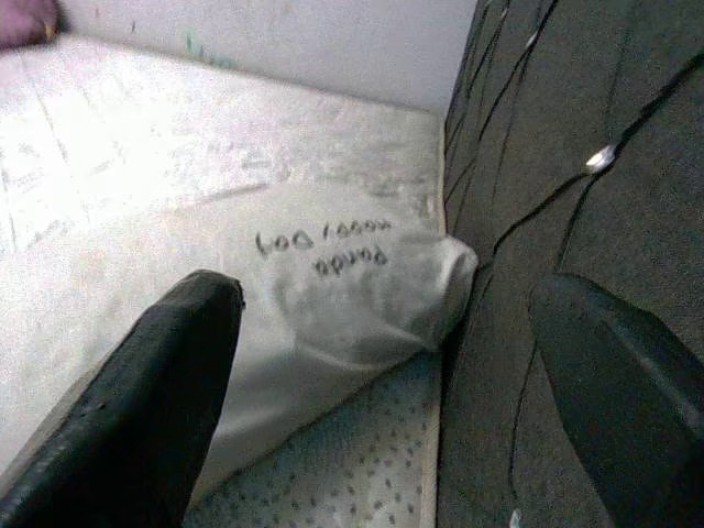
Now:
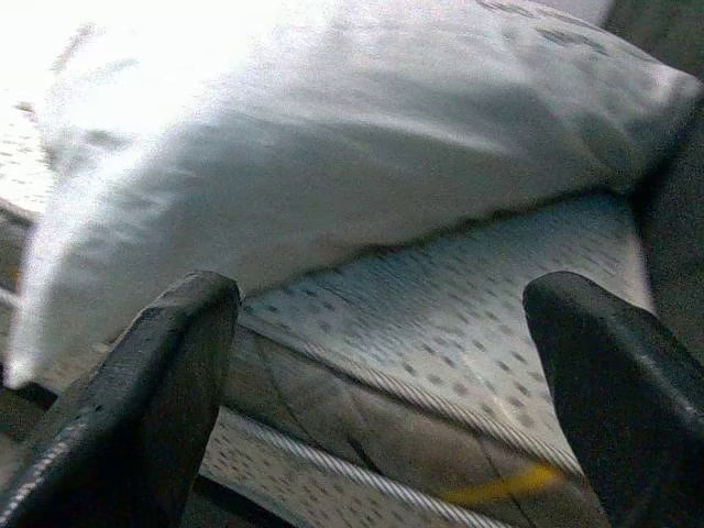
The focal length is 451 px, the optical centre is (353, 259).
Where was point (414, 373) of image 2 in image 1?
out of view
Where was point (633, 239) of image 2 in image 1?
[436, 406]
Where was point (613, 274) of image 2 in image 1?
[408, 463]
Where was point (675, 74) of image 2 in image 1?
[455, 253]
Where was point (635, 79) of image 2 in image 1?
[413, 277]
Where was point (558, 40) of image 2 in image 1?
[331, 270]
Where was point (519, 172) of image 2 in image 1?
[302, 409]
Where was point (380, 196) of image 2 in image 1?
hidden
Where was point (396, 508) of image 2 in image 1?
out of view
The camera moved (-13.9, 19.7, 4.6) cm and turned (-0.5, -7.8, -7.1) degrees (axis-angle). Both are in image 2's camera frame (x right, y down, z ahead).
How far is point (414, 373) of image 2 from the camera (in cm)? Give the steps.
Same point in image 1: out of view, so can't triangulate
Depth ≈ 28.6 cm
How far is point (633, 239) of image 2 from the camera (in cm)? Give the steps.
Same point in image 1: (436, 406)
Lens distortion: small
Without the rotation = (436, 406) rotated by (0.5, 7.8, 7.1) degrees = (482, 420)
Disparity in y = 420 - 239 = 181 px
Pixels from centre = 420 - 259 = 161 px
Depth = (focal length × move down - pixels from centre × move ahead) / disparity = (451 × 19.7 - 161 × 4.6) / 181 = (8884.7 - 740.6) / 181 = 8144.1 / 181 = 45.0 cm
